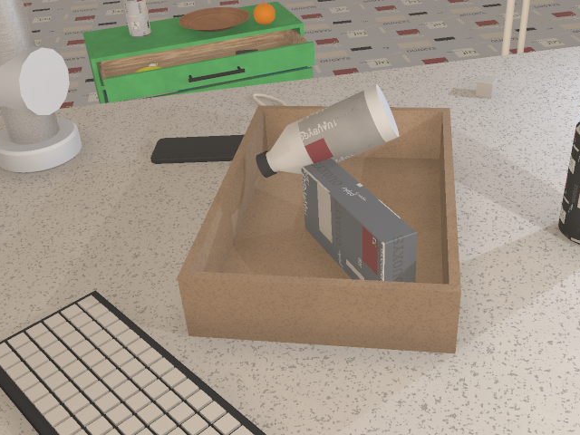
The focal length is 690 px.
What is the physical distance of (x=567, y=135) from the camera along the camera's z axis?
0.99 m

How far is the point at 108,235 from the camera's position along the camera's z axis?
0.85 metres

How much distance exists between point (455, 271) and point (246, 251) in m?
0.26

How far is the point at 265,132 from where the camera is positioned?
0.97 metres

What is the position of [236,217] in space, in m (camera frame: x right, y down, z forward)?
(-0.064, 0.001, 0.820)

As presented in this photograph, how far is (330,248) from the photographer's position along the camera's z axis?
0.77 metres

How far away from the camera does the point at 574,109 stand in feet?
3.46

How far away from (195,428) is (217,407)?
2.7 centimetres

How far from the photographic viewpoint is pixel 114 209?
0.90 meters

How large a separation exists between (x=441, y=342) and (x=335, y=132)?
26.7 cm

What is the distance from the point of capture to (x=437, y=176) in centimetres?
91.1

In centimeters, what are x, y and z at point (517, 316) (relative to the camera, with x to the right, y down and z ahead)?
(22.6, 9.8, 68.3)

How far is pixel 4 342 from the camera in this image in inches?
26.84

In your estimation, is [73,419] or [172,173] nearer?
[73,419]

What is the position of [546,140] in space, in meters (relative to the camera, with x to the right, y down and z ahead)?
(0.366, -0.110, 0.980)

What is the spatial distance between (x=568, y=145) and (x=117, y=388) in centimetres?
69.2

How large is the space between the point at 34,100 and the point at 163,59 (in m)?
1.29

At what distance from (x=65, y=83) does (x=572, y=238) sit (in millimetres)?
706

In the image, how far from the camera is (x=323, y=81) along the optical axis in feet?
3.96
